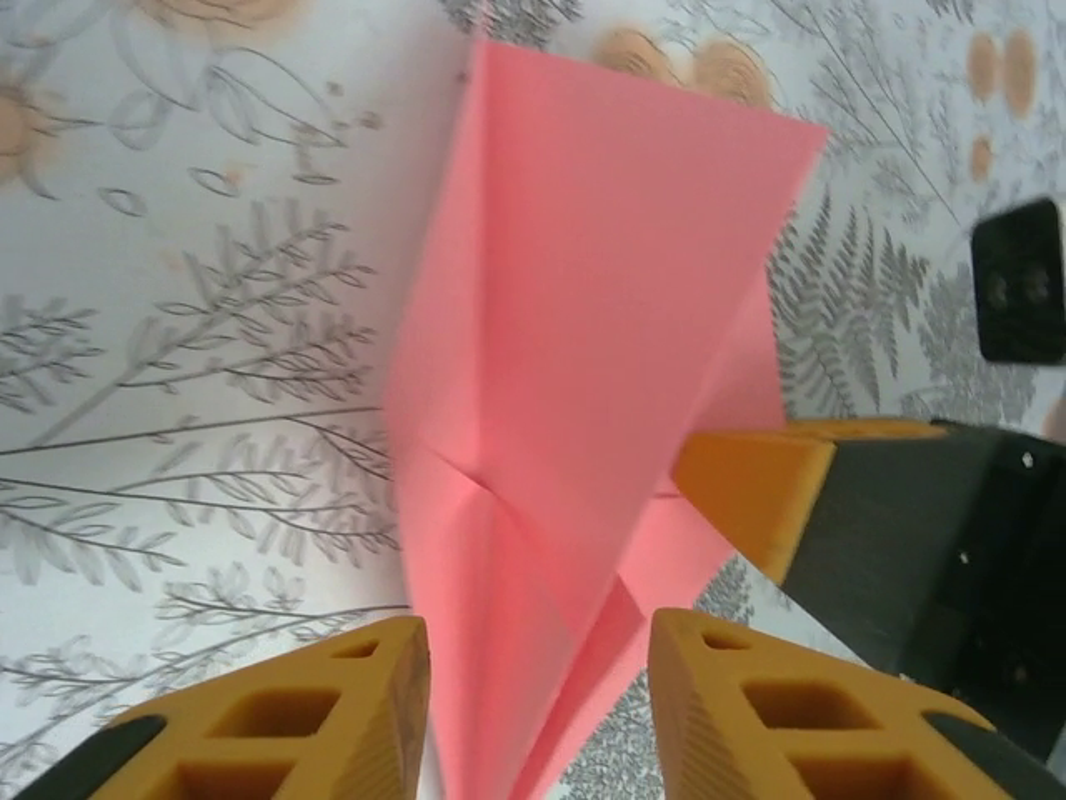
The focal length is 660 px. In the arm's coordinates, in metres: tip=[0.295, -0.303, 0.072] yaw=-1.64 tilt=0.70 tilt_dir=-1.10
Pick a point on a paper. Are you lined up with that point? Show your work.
Paper: at (612, 207)
Spot straight below the gripper: (369, 536)
Gap right in the image ≈ 0.038 m
Gap up in the image ≈ 0.068 m
Image right, in the arm's axes = (cos(yaw), sin(yaw)) = (cos(-1.64), sin(-1.64)) = (-0.069, -0.998)
Image up, in the arm's axes = (-sin(yaw), cos(yaw)) = (0.998, -0.069)
Move = gap right × image right + gap up × image up = 0.038 × (-0.069, -0.998) + 0.068 × (0.998, -0.069) = (0.065, -0.043) m
New position = tip + move = (0.295, -0.303) + (0.065, -0.043) = (0.360, -0.346) m
Length of the move = √(0.065² + (-0.043)²) = 0.078 m
Lined up (within 0.02 m)? 0.078 ≥ 0.02, so no
